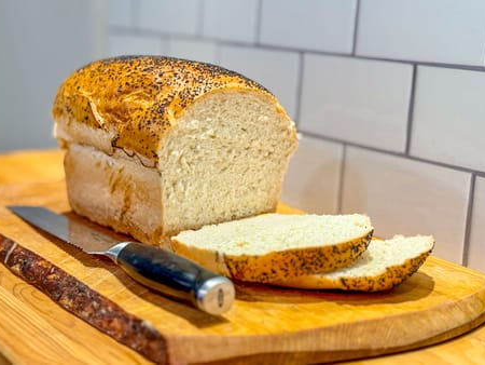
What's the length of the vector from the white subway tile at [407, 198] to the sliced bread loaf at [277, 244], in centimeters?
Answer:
Approx. 16.9 cm.
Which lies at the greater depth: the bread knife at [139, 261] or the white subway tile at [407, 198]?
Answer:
The white subway tile.
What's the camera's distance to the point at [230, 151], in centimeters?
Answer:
Approx. 81.9 cm.
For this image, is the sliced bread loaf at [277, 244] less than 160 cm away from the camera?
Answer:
Yes.
